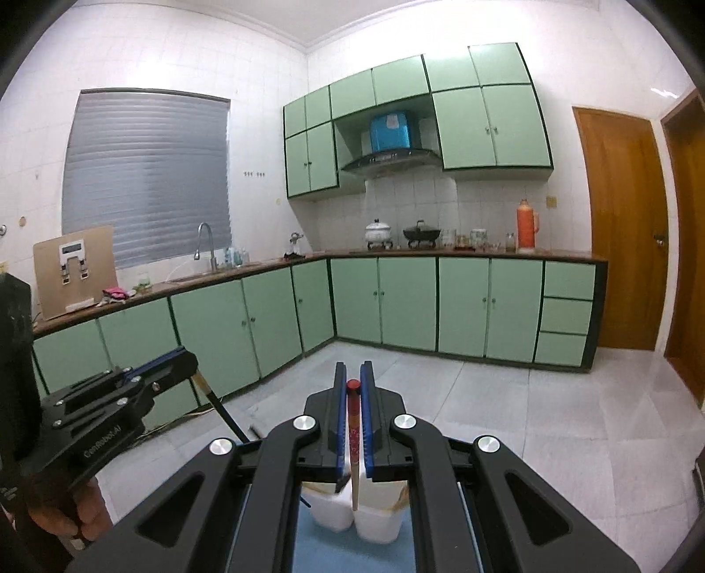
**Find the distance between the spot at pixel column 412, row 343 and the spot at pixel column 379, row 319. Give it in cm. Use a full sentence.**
The 3D distance between the spot at pixel column 412, row 343 and the spot at pixel column 379, row 319 comes to 33 cm.

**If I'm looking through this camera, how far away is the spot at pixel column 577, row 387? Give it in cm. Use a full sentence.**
The spot at pixel column 577, row 387 is at a depth of 121 cm.

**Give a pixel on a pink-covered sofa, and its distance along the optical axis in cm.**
There isn't a pink-covered sofa in this view.

